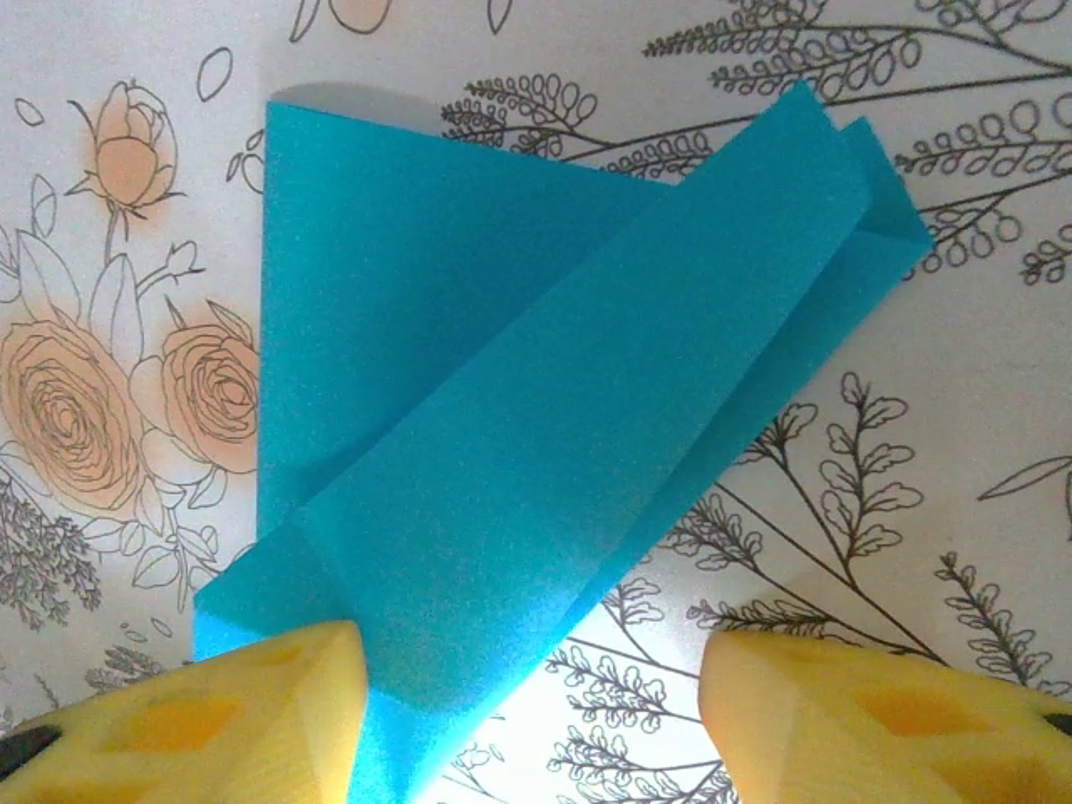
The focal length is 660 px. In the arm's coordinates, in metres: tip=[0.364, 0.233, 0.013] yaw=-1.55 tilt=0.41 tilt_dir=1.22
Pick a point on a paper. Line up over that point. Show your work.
Paper: at (505, 421)
Spot straight below the gripper: (549, 650)
Error right in the picture ≈ -0.003 m
Error up in the picture ≈ 0.035 m
Picture right, in the arm's axes = (cos(yaw), sin(yaw)) = (cos(-1.55), sin(-1.55)) = (0.021, -1.000)
Picture up, in the arm's axes = (-sin(yaw), cos(yaw)) = (1.000, 0.021)
Move = error right * picture right + error up * picture up = -0.003 * (0.021, -1.000) + 0.035 * (1.000, 0.021) = (0.035, 0.004) m
Target = tip + move = (0.364, 0.233) + (0.035, 0.004) = (0.399, 0.237) m
Length of the move = sqrt(0.035^2 + 0.004^2) = 0.035 m
Lined up to begin with (within 0.02 m)? 0.035 >= 0.02, so no
